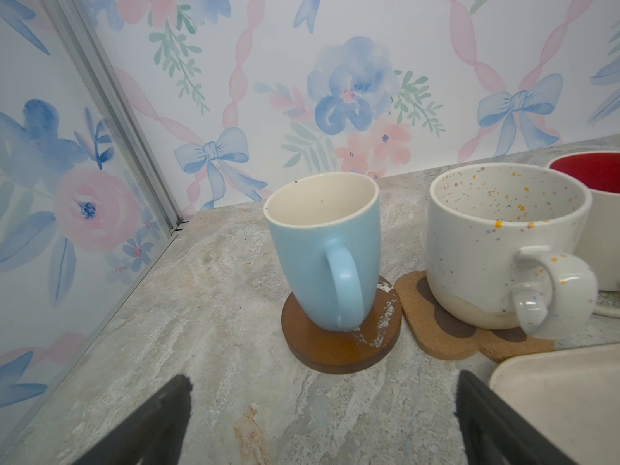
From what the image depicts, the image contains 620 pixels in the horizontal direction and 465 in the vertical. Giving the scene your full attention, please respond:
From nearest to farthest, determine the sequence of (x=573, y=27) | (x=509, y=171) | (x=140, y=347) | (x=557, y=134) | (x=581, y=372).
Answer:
(x=581, y=372), (x=509, y=171), (x=140, y=347), (x=573, y=27), (x=557, y=134)

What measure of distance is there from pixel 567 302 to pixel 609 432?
0.086m

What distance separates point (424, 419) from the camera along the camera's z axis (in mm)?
162

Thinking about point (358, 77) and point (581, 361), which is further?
point (358, 77)

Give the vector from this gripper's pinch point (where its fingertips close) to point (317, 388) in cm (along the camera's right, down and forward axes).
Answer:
(0.4, 5.6, 10.1)

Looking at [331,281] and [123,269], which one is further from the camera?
[123,269]

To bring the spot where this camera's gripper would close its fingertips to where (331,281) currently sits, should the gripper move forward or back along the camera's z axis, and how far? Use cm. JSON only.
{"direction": "forward", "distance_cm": 7.6}

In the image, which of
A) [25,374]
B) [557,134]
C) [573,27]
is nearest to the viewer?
[25,374]

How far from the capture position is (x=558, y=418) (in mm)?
145

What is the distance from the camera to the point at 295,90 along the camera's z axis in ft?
1.516

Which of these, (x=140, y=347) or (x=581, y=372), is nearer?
(x=581, y=372)

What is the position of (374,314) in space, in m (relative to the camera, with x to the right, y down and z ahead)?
(0.056, 0.066, 0.221)

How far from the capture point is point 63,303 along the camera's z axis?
342 millimetres

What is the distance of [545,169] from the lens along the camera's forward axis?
0.182m

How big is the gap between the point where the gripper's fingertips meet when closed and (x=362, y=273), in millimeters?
96

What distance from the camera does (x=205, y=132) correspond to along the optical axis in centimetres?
49.5

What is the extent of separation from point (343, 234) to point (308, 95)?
384 mm

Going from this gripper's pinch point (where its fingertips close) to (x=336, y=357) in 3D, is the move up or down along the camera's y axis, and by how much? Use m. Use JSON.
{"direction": "down", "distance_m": 0.037}

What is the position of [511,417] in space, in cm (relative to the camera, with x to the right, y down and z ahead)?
(5.5, 4.7, 6.8)

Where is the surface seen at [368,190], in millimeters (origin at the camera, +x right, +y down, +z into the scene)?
(44, -28, 192)

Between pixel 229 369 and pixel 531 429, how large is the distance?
211mm

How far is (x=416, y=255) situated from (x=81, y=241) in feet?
1.481

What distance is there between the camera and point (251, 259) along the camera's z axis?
35.5 cm

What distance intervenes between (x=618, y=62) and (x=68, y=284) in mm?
906

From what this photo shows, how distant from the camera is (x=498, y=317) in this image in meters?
0.175

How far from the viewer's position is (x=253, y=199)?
554 mm

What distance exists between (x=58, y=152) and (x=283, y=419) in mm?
436
